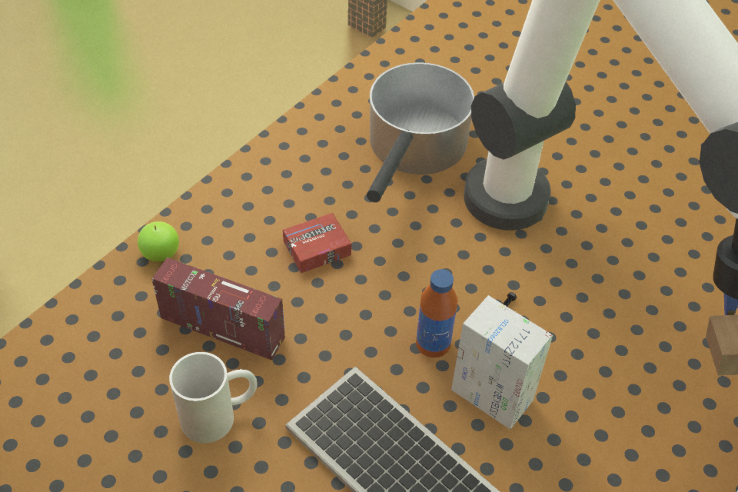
Distance of the pot near [417, 111] from camera < 3 meters?
=> yes
Straight-line distance, the box near [317, 242] to the pot near [417, 111]?
=> 0.36 meters
How much more distant than the spot at [364, 454] is the box near [317, 242]?
=> 0.21 meters
what is distance of the bottle near [437, 315] to the camera
=> 1.31 meters
